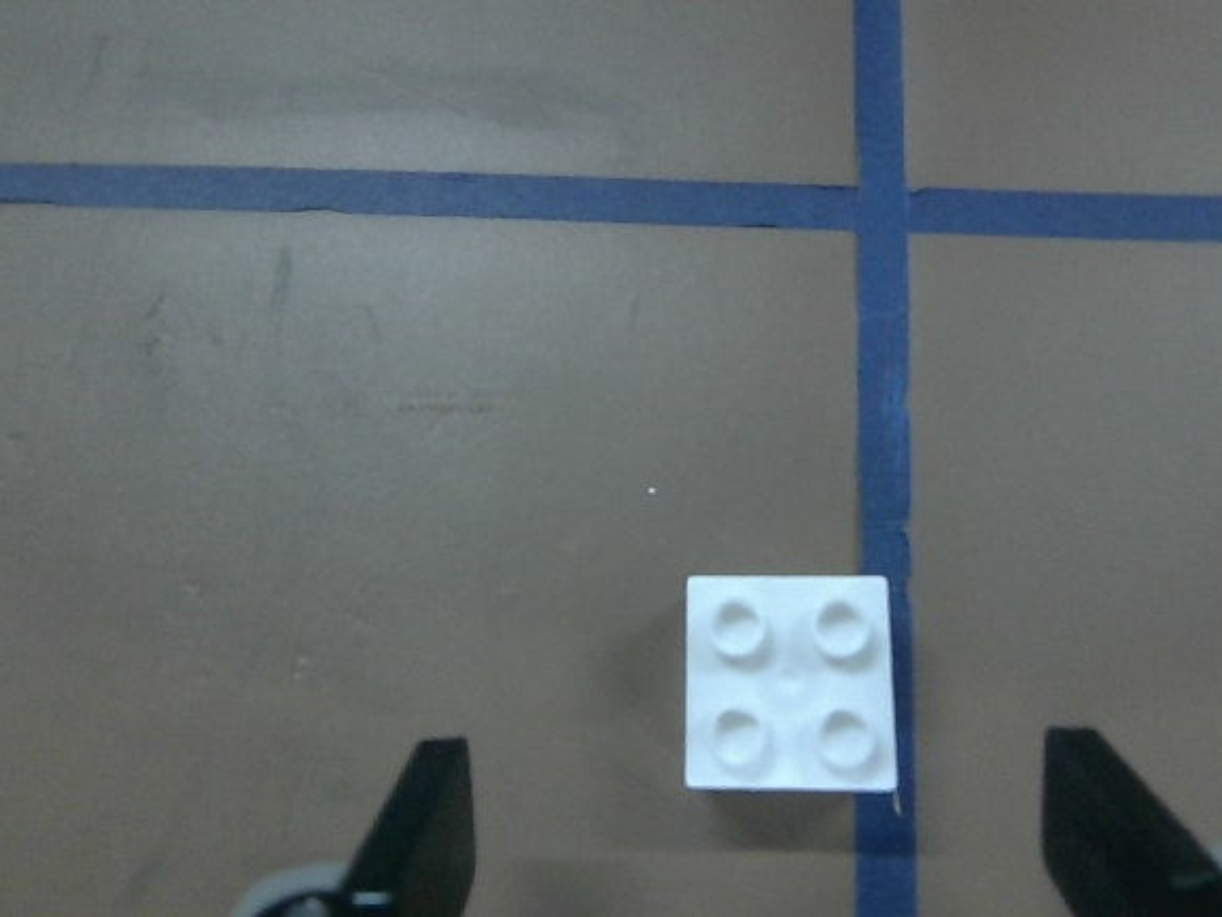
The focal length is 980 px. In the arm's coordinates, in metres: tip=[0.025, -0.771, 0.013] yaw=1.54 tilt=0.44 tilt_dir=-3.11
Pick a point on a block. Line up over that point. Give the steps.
Block: pixel (790, 699)
Going straight down, the gripper lands at: (753, 769)
Offset right in the picture: about 0.006 m
Offset up in the picture: about 0.010 m
Picture right, in the arm's axes = (cos(yaw), sin(yaw)) = (cos(1.54), sin(1.54)) = (0.031, 1.000)
Picture up, in the arm's axes = (-sin(yaw), cos(yaw)) = (-1.000, 0.031)
Move = offset right * picture right + offset up * picture up = 0.006 * (0.031, 1.000) + 0.010 * (-1.000, 0.031) = (-0.010, 0.006) m
Target = tip + move = (0.025, -0.771) + (-0.010, 0.006) = (0.015, -0.765) m
Length of the move = sqrt((-0.010)^2 + 0.006^2) = 0.012 m
Already lined up (within 0.02 m)? 0.012 < 0.02, so yes
